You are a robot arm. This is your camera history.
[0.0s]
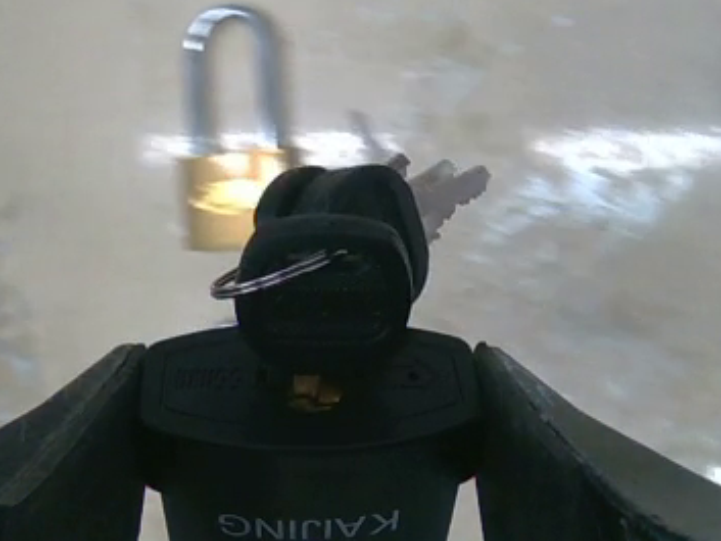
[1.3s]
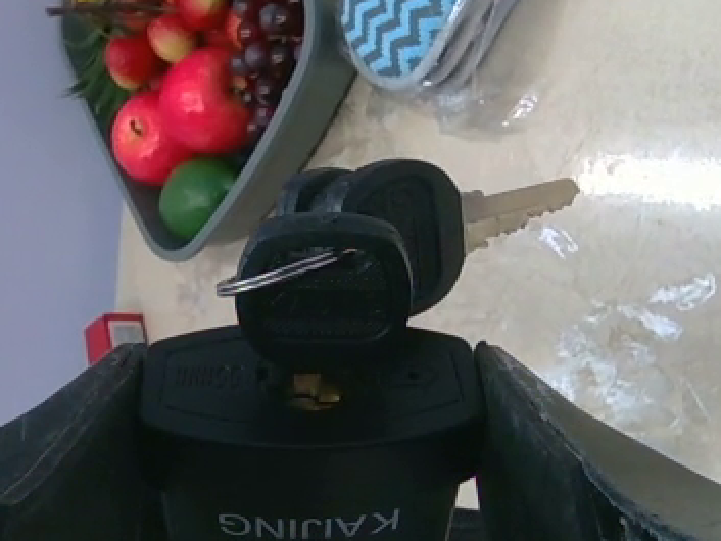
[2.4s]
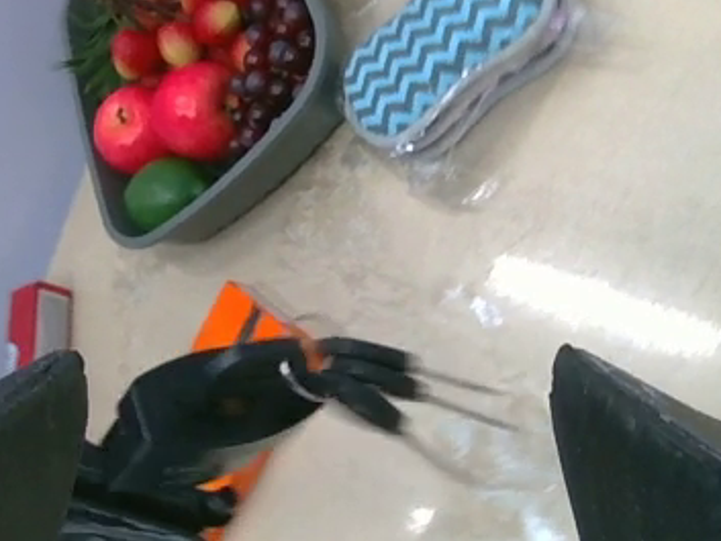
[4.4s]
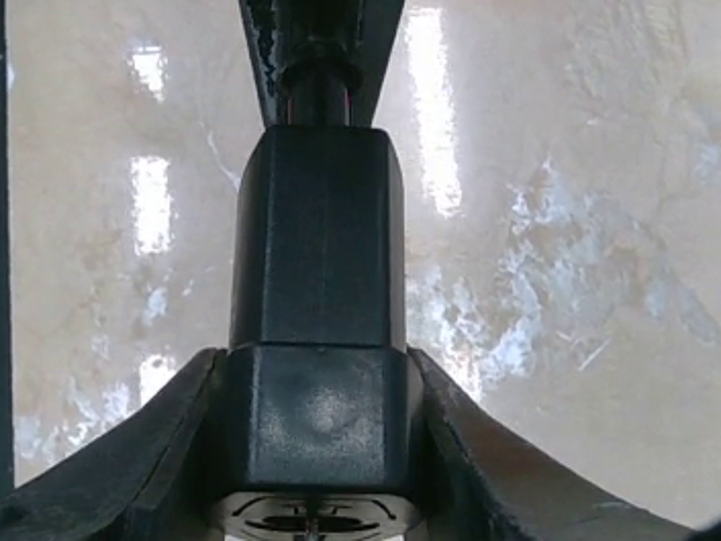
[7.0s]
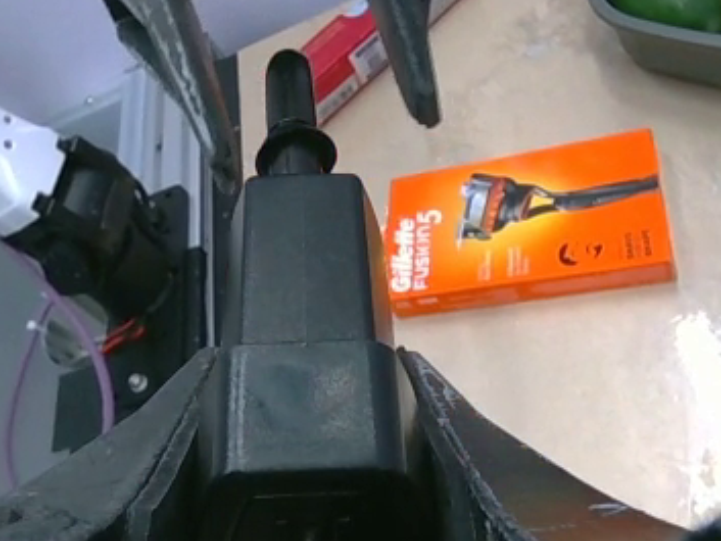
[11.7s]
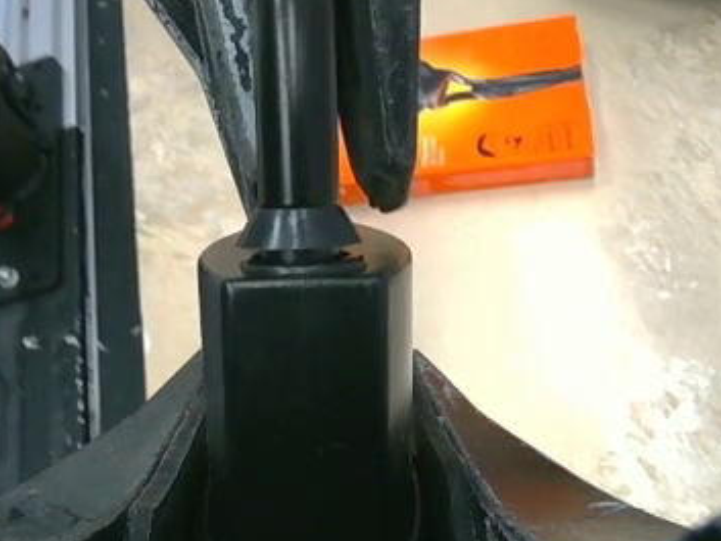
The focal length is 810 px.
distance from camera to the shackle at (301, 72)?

The depth is 8.9 cm.

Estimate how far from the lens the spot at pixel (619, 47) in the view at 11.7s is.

Close to 49.2 cm.

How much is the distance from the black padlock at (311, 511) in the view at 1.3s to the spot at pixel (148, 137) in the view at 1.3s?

53.8 cm

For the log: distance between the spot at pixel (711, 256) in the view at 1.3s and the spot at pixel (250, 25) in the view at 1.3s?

That's roughly 33.1 cm.

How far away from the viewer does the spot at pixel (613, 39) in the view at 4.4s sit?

It's about 40.7 cm away.

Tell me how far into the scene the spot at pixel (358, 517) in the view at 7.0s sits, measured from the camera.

8.7 cm from the camera.

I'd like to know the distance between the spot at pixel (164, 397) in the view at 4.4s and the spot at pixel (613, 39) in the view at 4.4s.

approx 35.7 cm

